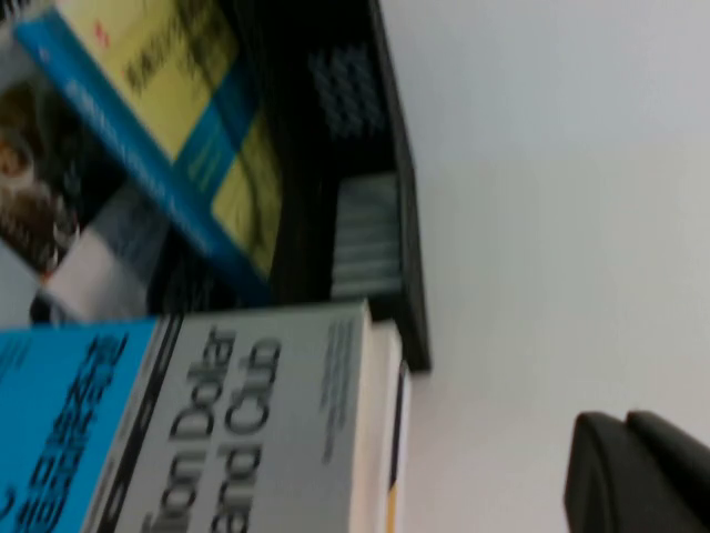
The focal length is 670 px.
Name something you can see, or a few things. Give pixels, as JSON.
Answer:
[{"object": "stand", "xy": [388, 167]}]

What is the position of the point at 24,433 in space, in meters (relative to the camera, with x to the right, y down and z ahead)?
(-0.167, 0.078, 0.346)

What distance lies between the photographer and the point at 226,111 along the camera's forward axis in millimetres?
495

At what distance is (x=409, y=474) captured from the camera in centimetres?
40.3

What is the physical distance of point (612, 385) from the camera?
415mm

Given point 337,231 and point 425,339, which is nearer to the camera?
point 425,339

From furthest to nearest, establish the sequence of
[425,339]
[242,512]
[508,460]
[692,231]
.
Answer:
1. [692,231]
2. [425,339]
3. [508,460]
4. [242,512]

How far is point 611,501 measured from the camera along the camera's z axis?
8.6cm

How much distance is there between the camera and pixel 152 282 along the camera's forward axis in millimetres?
433

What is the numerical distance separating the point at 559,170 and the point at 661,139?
9.2 centimetres

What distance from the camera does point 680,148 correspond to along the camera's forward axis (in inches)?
22.50

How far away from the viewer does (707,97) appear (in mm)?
567

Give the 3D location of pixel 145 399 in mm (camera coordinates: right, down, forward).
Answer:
(-106, 60, 347)

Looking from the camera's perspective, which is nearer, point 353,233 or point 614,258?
point 614,258

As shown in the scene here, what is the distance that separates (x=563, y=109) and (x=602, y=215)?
111 mm

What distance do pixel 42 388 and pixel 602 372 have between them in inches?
12.93

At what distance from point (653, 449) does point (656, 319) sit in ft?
1.25

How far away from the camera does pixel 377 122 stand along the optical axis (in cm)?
59.4
